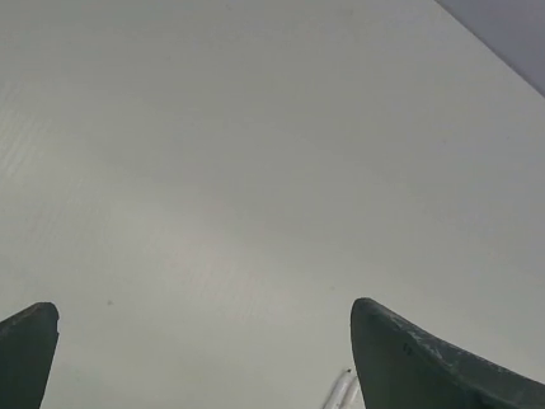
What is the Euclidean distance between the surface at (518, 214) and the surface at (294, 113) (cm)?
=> 30.8 centimeters.
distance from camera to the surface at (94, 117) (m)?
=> 0.349 meters.
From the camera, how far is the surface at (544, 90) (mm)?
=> 708 millimeters.
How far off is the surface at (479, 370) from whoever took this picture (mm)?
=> 99 millimeters.
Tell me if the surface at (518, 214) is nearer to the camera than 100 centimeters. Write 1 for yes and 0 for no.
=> 1
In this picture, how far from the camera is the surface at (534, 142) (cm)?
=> 63.8 centimeters.
